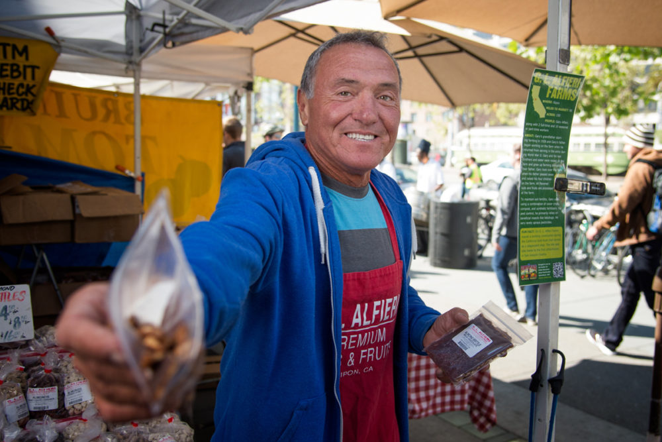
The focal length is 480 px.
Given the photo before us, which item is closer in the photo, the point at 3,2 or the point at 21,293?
the point at 21,293

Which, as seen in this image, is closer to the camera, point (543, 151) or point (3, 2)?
point (543, 151)

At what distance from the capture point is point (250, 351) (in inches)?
48.8

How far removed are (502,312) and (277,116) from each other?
52.7 metres

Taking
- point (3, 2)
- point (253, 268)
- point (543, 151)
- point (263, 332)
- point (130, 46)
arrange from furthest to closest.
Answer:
point (130, 46)
point (3, 2)
point (543, 151)
point (263, 332)
point (253, 268)

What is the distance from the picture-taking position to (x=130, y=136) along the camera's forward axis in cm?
516

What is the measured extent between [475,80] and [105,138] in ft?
13.6

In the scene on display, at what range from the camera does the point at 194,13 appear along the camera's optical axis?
3.07m

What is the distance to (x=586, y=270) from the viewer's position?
8.92 m

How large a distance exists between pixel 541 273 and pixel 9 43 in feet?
13.2

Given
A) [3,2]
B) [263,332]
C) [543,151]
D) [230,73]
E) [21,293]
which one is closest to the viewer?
[263,332]

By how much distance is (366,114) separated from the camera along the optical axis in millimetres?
1445

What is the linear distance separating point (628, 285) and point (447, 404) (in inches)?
103

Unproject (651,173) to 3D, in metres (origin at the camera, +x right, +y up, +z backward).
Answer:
(3.08, 0.45, -4.61)

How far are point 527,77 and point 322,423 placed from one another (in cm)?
483

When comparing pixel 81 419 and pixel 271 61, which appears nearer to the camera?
pixel 81 419

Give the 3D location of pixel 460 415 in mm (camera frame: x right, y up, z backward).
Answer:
(1034, -1550, -3834)

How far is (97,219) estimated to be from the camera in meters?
3.76

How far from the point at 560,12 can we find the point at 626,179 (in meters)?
3.37

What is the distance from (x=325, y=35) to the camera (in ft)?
17.3

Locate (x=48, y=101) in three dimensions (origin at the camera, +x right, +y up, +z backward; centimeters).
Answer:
(-275, 116, -467)

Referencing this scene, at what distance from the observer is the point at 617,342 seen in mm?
5000

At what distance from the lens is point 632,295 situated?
4793 millimetres
